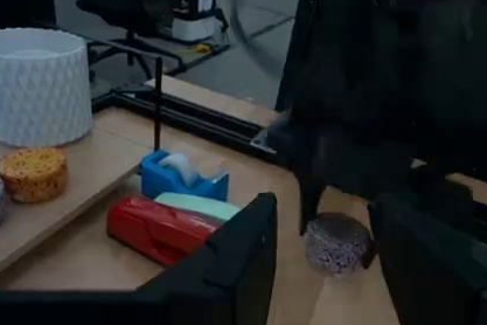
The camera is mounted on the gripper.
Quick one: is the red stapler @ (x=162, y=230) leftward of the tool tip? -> Yep
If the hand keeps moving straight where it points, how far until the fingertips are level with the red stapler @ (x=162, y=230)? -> 24.7 centimeters
